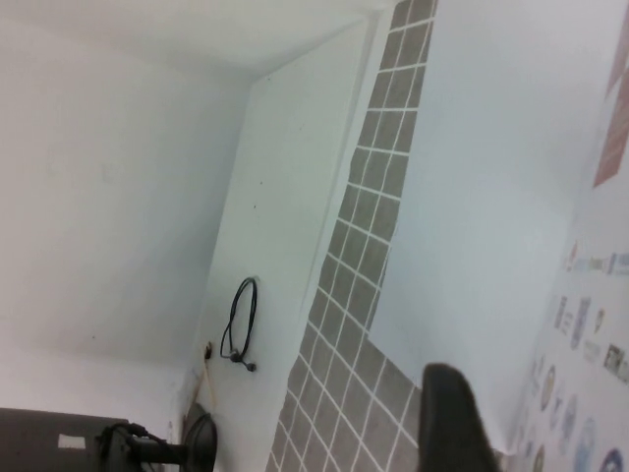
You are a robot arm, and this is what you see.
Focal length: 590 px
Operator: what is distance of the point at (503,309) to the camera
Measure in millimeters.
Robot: 313 millimeters
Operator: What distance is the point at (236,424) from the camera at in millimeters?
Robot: 845 millimeters
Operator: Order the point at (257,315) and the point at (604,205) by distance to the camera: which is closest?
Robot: the point at (604,205)
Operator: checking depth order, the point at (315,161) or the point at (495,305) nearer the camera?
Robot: the point at (495,305)
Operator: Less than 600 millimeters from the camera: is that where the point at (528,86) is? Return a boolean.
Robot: true
